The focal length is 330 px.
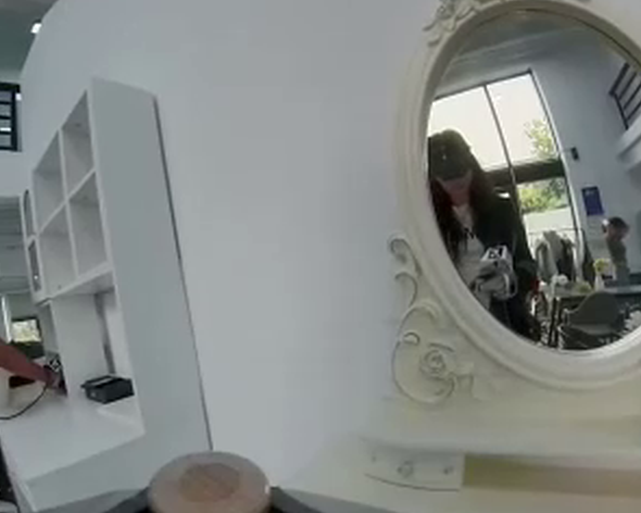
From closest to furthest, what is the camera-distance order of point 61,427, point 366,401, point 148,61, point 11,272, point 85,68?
point 366,401 → point 61,427 → point 148,61 → point 85,68 → point 11,272

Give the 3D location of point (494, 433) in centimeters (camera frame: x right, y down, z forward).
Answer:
(28.9, 25.8, 47.2)

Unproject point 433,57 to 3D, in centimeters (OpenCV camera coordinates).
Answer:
(21.1, -34.7, 57.3)

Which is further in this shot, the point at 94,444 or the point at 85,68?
the point at 85,68

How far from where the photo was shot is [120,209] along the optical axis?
84.8 centimetres

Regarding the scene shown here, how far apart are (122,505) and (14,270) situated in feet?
12.28

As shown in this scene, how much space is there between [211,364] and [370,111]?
797 mm

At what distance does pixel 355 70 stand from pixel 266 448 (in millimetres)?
954

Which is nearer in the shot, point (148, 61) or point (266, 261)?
point (266, 261)

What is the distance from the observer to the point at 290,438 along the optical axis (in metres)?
0.78

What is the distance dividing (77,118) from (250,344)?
0.99 m

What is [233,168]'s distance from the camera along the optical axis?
2.856 ft

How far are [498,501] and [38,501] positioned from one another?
0.99 m

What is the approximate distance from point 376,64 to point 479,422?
67.3 centimetres

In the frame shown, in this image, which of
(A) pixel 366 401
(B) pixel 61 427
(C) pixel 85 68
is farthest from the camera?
(C) pixel 85 68

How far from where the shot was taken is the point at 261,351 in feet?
2.72

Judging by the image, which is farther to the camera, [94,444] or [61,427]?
[61,427]

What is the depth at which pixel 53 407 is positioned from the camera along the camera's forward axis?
995 millimetres

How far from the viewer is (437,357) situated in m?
0.57

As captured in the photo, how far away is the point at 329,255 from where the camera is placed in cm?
72.7

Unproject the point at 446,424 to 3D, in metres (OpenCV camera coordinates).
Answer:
(0.229, 0.272, 0.527)

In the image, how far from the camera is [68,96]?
151.4 cm

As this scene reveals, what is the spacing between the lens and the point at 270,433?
2.668 ft
